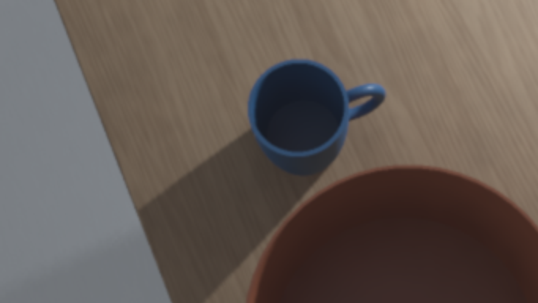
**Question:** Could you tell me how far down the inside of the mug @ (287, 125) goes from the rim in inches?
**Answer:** 3.3 inches

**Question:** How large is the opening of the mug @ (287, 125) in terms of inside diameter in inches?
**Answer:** 2.8 inches

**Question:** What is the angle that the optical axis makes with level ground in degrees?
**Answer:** 75 degrees

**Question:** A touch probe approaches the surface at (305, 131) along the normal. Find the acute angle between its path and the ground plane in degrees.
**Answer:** 90 degrees

